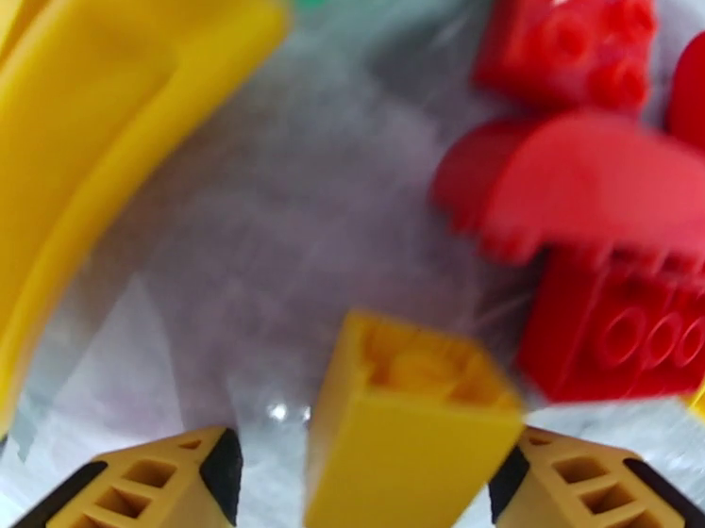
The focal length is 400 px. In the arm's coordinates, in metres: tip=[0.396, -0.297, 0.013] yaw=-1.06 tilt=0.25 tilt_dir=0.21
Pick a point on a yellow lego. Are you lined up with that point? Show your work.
Yellow lego: pixel (411, 427)
Spot straight below the gripper: (376, 445)
Error right in the picture: about 0.002 m
Error up in the picture: about 0.029 m
Picture right, in the arm's axes = (cos(yaw), sin(yaw)) = (cos(-1.06), sin(-1.06)) = (0.489, -0.872)
Picture up, in the arm's axes = (-sin(yaw), cos(yaw)) = (0.872, 0.489)
Move = error right * picture right + error up * picture up = 0.002 * (0.489, -0.872) + 0.029 * (0.872, 0.489) = (0.026, 0.012) m
Goal = tip + move = (0.396, -0.297) + (0.026, 0.012) = (0.422, -0.285) m
Length of the move = sqrt(0.026^2 + 0.012^2) = 0.029 m
Lined up (within 0.02 m)? 0.029 >= 0.02, so no
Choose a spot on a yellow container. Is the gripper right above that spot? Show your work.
Yellow container: pixel (104, 125)
Spot straight below the gripper: (376, 445)
Error right in the picture: about -0.038 m
Error up in the picture: about 0.074 m
Picture right, in the arm's axes = (cos(yaw), sin(yaw)) = (cos(-1.06), sin(-1.06)) = (0.489, -0.872)
Picture up, in the arm's axes = (-sin(yaw), cos(yaw)) = (0.872, 0.489)
Move = error right * picture right + error up * picture up = -0.038 * (0.489, -0.872) + 0.074 * (0.872, 0.489) = (0.046, 0.069) m
Goal = tip + move = (0.396, -0.297) + (0.046, 0.069) = (0.442, -0.228) m
Length of the move = sqrt(0.046^2 + 0.069^2) = 0.083 m
Lined up (within 0.02 m)? 0.083 >= 0.02, so no
